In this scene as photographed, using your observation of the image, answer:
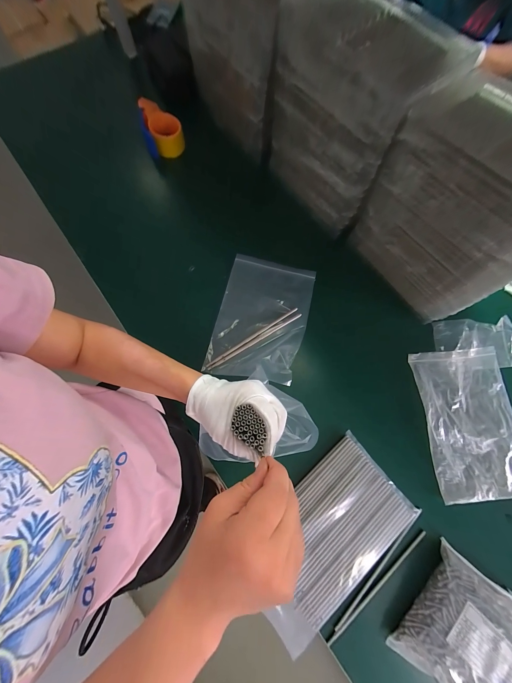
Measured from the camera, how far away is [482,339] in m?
0.525

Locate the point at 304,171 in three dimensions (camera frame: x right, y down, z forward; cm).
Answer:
(11.1, -39.0, 54.8)

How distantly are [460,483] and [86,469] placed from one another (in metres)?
0.623

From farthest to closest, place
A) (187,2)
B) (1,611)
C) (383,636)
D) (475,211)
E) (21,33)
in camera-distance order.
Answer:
(21,33) → (187,2) → (383,636) → (475,211) → (1,611)

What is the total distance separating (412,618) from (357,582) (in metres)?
0.096

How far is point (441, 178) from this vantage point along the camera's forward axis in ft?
1.192

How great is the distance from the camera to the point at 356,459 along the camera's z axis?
1.530 feet

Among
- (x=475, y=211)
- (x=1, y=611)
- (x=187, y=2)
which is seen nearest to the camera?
(x=1, y=611)

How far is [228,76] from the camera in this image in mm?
484

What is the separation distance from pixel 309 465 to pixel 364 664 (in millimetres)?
309

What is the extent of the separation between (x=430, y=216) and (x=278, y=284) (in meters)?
0.306

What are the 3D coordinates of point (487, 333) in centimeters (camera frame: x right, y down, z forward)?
(50.3, -1.8, 52.1)

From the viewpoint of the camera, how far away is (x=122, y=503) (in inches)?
10.66

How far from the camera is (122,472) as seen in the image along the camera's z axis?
0.270 metres

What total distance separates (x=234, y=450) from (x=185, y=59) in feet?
2.810

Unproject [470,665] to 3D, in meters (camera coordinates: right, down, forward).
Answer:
(0.322, 0.487, 0.360)

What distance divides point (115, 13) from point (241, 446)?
1.019 meters

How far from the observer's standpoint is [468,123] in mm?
330

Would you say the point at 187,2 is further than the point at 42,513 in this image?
Yes

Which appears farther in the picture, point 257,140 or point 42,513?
point 257,140

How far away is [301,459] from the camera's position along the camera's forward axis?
19.30 inches

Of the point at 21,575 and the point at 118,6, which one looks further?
the point at 118,6

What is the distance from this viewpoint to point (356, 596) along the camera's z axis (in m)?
0.414
